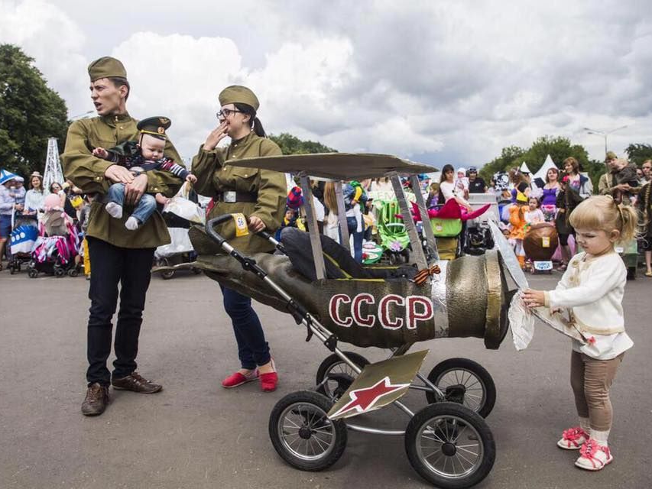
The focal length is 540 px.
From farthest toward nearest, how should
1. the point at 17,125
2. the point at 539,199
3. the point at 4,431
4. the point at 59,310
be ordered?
the point at 17,125 > the point at 539,199 > the point at 59,310 > the point at 4,431

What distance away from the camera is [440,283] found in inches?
104

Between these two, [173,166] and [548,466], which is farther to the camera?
[173,166]

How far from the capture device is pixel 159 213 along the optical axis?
3838mm

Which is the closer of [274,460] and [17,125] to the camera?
[274,460]

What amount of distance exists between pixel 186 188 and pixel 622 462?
8.61m

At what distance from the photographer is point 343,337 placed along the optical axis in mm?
2833

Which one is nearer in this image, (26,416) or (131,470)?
(131,470)

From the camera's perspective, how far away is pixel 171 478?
276 centimetres

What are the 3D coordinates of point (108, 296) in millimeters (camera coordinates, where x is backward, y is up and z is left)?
(-3660, -348, 1463)

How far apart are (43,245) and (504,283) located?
9930 millimetres

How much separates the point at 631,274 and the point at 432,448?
7.29m

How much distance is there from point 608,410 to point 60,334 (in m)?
5.14

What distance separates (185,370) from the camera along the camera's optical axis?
14.6 ft

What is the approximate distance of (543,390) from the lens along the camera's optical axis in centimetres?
381

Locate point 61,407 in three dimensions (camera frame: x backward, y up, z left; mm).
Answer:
(-3687, -1107, 1793)

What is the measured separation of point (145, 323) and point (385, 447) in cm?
386

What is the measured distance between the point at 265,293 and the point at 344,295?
522 mm

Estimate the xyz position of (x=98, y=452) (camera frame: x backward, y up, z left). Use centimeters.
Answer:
(-305, -117, 128)

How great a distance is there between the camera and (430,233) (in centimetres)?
309

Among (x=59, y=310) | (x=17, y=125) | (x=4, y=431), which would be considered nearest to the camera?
(x=4, y=431)

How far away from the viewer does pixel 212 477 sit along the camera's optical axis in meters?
2.77

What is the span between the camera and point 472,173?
14595 millimetres
